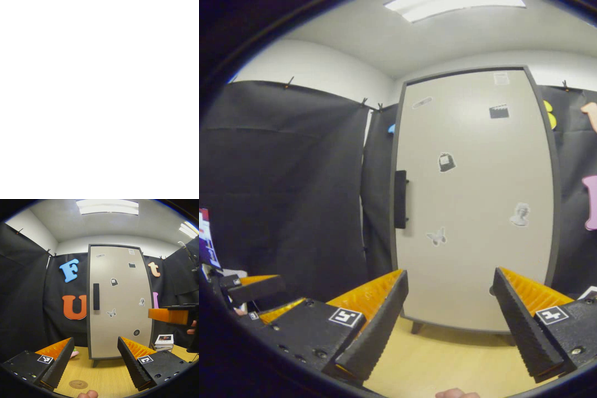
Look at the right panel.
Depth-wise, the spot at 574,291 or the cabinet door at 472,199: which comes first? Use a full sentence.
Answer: Between the spot at 574,291 and the cabinet door at 472,199, the one more in the foreground is the cabinet door at 472,199.
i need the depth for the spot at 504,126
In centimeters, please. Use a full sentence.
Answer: The spot at 504,126 is at a depth of 27.4 centimeters.
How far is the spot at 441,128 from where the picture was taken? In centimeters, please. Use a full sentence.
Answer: Seen from the camera, the spot at 441,128 lies at a depth of 37.0 centimeters.
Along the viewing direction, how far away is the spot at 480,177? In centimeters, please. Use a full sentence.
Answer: Measured from the camera, the spot at 480,177 is 30.6 centimeters away.
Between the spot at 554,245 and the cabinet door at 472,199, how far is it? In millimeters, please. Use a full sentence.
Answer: Taking depth into account, the cabinet door at 472,199 and the spot at 554,245 are 188 millimeters apart.
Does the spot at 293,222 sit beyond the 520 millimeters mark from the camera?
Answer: yes
